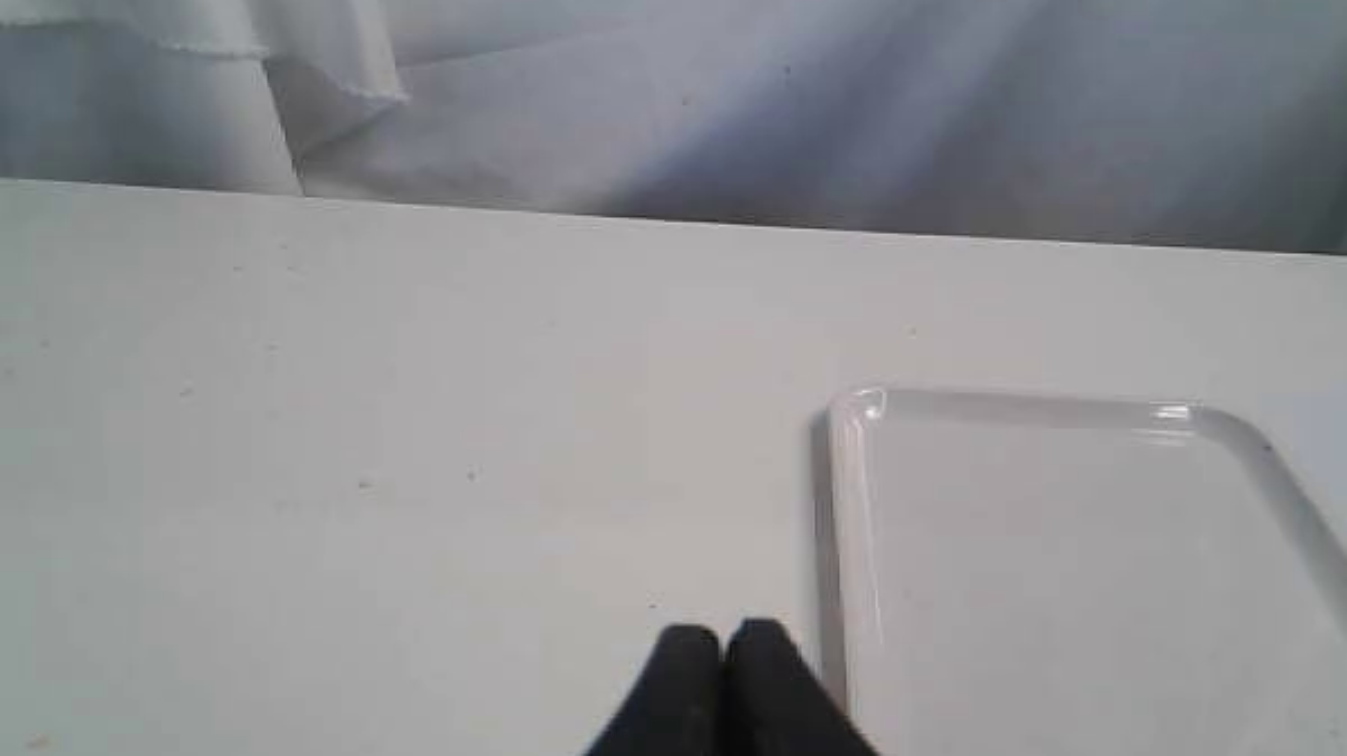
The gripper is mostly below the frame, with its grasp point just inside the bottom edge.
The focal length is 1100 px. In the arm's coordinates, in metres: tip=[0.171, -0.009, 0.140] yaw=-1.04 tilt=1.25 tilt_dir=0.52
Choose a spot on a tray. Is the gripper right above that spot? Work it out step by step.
Tray: pixel (856, 544)
Going straight down, the gripper lands: below the image
Error right in the image ≈ 0.063 m
Error up in the image ≈ 0.236 m
Image right, in the arm's axes = (cos(yaw), sin(yaw)) = (cos(-1.04), sin(-1.04)) = (0.506, -0.862)
Image up, in the arm's axes = (-sin(yaw), cos(yaw)) = (0.862, 0.506)
Move = error right × image right + error up × image up = 0.063 × (0.506, -0.862) + 0.236 × (0.862, 0.506) = (0.235, 0.065) m
New position = tip + move = (0.171, -0.009) + (0.235, 0.065) = (0.406, 0.056) m
Length of the move = √(0.235² + 0.065²) = 0.244 m
Lined up (within 0.02 m)? 0.244 ≥ 0.02, so no
